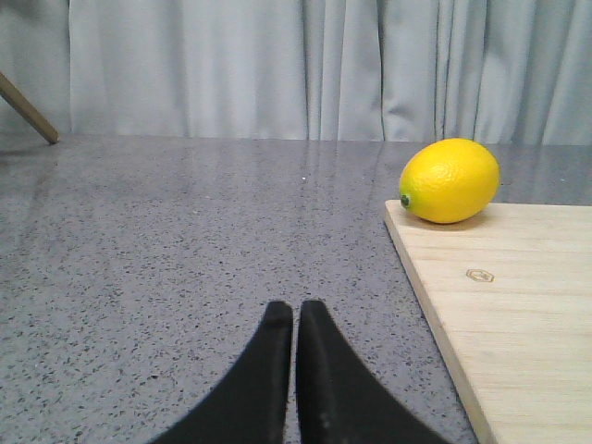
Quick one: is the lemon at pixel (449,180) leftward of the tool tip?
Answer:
No.
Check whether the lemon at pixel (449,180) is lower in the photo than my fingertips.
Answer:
No.
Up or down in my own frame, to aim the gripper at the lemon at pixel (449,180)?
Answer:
Down.
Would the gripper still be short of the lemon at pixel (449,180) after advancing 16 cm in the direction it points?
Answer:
Yes.
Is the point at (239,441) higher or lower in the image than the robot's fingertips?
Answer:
Lower.
